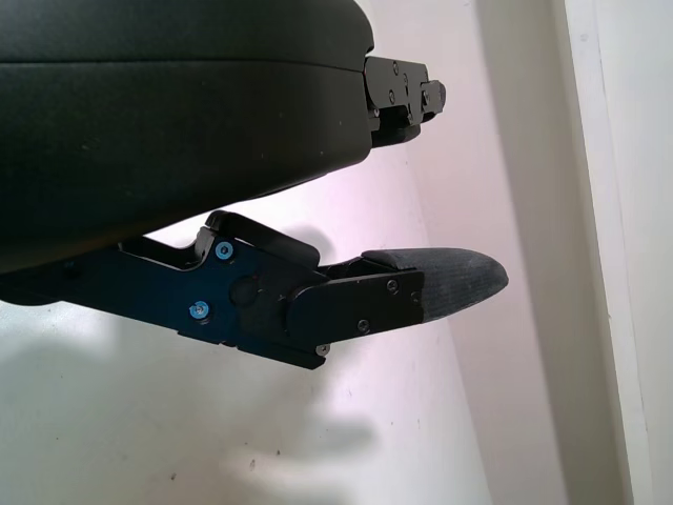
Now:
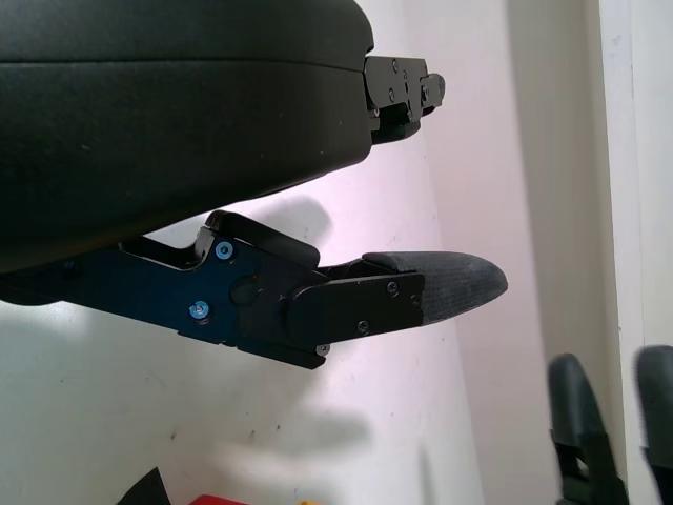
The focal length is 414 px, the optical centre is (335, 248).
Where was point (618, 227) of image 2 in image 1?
[600, 219]
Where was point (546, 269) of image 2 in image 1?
[533, 264]
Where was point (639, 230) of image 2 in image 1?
[621, 220]
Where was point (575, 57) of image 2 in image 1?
[546, 54]
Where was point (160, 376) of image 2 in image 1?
[155, 418]
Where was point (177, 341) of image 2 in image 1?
[169, 381]
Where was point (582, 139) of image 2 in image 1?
[558, 134]
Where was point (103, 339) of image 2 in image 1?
[94, 390]
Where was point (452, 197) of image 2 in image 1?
[436, 199]
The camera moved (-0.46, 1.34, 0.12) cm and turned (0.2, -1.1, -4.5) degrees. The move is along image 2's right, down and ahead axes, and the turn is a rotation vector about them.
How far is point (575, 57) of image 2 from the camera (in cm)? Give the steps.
Match in image 1: (546, 54)
Lens distortion: small
Without the rotation = (546, 54) rotated by (-0.2, 1.1, 4.5) degrees = (570, 71)
Disparity in y = 71 − 57 = 14 px
Pixels from centre = 71 − 248 = -177 px
Depth = (focal length × move down − pixels from centre × move ahead) ÷ disparity = (414 × 1.34 − (-177) × 0.12) ÷ 14 = (554.76 − (-21.24)) ÷ 14 = 576 ÷ 14 = 41.1 cm
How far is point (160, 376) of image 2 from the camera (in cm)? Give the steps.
Match in image 1: (155, 418)
Lens distortion: small
Without the rotation = (155, 418) rotated by (-0.2, 1.1, 4.5) degrees = (151, 404)
Disparity in y = 404 − 376 = 28 px
Pixels from centre = 404 − 248 = 156 px
Depth = (focal length × move down − pixels from centre × move ahead) ÷ disparity = (414 × 1.34 − 156 × 0.12) ÷ 28 = (554.76 − 18.72) ÷ 28 = 536.04 ÷ 28 = 19.1 cm
